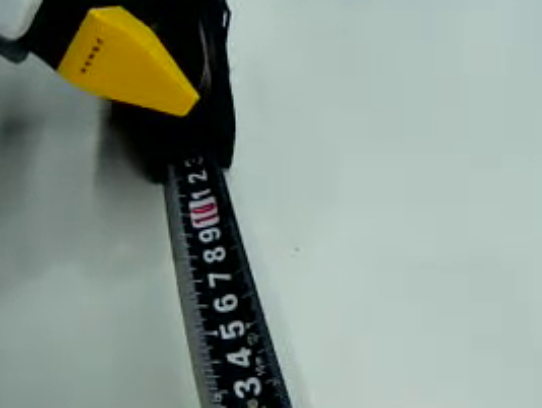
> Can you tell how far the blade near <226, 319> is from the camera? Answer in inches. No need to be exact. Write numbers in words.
Five inches
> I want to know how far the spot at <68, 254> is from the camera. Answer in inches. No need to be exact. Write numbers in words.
Seven inches
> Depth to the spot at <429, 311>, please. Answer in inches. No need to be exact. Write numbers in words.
Six inches
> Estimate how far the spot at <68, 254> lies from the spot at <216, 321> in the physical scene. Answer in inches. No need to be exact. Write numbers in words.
Three inches
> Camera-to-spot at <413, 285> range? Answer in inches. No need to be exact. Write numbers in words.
Six inches
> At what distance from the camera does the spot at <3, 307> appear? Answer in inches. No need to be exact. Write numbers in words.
Six inches
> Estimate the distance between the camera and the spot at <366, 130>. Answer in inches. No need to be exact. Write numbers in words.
Eight inches
